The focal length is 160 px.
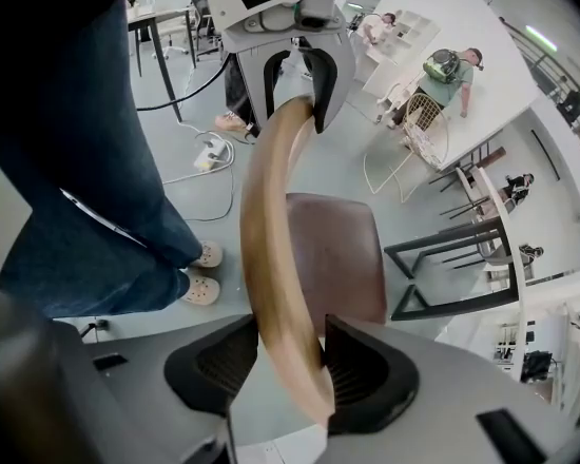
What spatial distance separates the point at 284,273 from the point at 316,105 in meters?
0.18

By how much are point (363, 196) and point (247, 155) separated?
2.853 ft

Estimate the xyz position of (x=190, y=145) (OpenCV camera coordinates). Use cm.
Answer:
(-61.4, -54.0, 82.1)

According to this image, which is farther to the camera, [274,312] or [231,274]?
[231,274]

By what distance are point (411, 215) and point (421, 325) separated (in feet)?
3.13

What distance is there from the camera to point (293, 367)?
0.251ft

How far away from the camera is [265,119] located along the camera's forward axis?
0.501 ft

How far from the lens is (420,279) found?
1.05 meters

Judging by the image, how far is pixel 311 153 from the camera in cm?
112.5

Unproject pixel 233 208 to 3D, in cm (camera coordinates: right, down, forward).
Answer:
(-29.4, -12.5, 80.0)

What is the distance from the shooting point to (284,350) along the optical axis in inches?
3.08

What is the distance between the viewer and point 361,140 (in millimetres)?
1406

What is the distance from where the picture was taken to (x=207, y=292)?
65.8 centimetres

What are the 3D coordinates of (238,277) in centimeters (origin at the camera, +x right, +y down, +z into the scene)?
(-25.0, 22.3, 73.7)

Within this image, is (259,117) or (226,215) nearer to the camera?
(259,117)

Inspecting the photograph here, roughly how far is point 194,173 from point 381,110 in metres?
2.84

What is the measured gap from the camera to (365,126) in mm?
1576

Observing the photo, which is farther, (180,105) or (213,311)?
(180,105)

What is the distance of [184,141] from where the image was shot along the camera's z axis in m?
0.82

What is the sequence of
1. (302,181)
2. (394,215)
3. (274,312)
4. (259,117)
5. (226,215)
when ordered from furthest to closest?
1. (394,215)
2. (302,181)
3. (226,215)
4. (259,117)
5. (274,312)

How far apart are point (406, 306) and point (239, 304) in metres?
1.06

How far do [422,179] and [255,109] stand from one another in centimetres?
224.0

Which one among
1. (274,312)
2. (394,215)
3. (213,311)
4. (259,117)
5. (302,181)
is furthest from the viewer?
(394,215)
